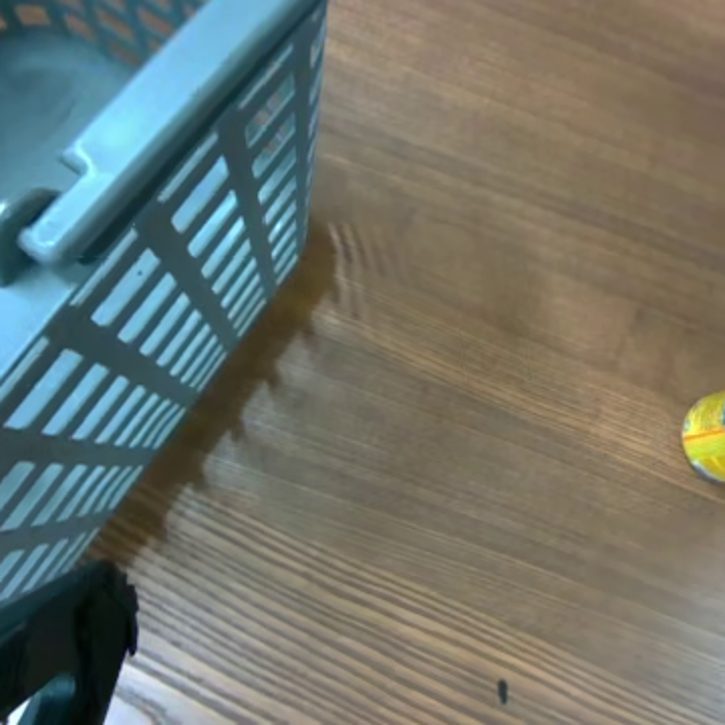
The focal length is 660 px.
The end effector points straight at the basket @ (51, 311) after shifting eight centimetres to the left and two centimetres up.
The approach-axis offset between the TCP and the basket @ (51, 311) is five centimetres.
